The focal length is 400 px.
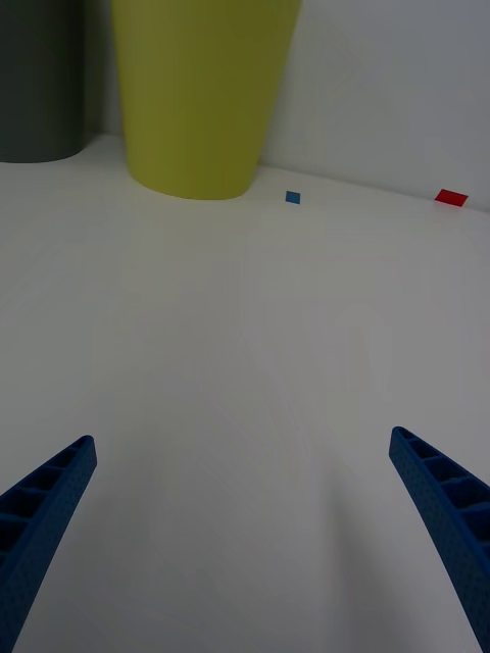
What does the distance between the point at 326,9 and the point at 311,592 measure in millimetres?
589

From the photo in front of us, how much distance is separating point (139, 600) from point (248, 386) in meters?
0.129

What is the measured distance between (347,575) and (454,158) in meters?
0.594

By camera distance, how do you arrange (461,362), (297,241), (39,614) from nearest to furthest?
(39,614), (461,362), (297,241)

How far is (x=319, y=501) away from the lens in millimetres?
202

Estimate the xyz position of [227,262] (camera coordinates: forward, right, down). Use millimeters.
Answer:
(364, -12, -60)

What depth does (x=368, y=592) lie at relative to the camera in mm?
173

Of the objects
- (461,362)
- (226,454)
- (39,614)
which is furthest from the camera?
(461,362)

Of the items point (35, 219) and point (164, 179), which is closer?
point (35, 219)

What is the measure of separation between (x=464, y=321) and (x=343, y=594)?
273 millimetres

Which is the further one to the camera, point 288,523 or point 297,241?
point 297,241

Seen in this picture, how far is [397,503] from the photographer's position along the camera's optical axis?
0.208 m

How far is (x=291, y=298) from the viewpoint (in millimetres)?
337

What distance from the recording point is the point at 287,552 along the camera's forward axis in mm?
181

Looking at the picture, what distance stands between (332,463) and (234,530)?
67 mm

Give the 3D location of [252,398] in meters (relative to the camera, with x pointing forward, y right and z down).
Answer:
(0.247, 0.007, 0.042)

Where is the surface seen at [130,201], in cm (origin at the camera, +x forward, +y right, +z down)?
(42.7, -11.8, -13.7)

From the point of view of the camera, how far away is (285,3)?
356mm

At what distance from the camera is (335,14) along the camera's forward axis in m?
0.479

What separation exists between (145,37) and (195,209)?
16.0 cm

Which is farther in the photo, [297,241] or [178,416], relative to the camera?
[297,241]

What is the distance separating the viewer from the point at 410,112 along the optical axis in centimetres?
54.0

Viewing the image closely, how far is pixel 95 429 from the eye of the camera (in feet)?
0.696
